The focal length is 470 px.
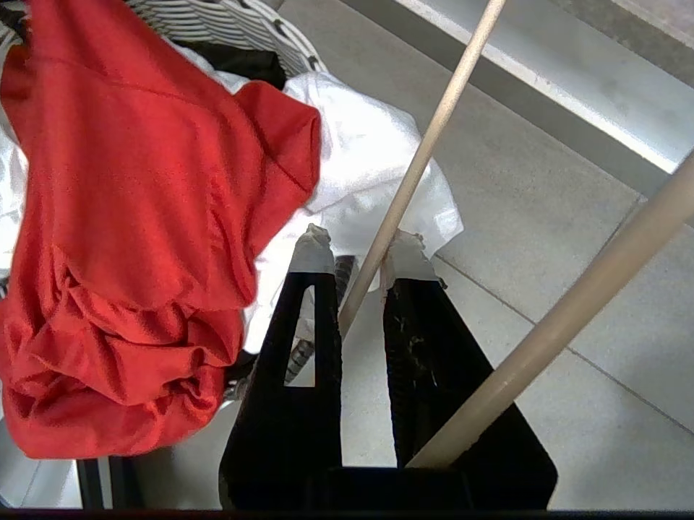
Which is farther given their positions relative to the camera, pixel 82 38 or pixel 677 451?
pixel 677 451

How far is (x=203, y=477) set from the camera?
644 mm

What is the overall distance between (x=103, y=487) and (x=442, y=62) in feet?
2.157

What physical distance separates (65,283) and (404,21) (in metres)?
0.549

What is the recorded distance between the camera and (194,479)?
25.53 inches

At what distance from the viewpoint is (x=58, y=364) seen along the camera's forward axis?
274 mm

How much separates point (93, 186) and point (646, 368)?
698 millimetres

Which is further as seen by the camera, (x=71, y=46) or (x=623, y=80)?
(x=623, y=80)

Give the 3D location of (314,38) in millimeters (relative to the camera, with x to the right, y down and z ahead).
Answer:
(-48, -325, 691)

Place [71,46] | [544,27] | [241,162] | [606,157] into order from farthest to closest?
[606,157] → [544,27] → [71,46] → [241,162]

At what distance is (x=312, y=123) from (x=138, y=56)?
139 mm

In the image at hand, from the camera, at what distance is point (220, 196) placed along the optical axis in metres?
0.268

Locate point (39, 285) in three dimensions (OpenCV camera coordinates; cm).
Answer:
(-19.9, 1.7, 29.2)

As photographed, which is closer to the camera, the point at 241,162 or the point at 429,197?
the point at 241,162

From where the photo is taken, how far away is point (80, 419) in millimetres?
307

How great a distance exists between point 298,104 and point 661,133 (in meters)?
0.463

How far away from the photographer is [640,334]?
0.658m

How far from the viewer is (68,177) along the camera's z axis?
0.285 m

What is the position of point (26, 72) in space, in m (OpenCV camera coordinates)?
(-0.250, -0.147, 0.351)

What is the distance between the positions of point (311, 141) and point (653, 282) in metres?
0.574

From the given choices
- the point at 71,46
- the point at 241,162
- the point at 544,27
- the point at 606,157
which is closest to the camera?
the point at 241,162

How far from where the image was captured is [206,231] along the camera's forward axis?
0.268m

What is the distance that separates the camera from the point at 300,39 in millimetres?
349
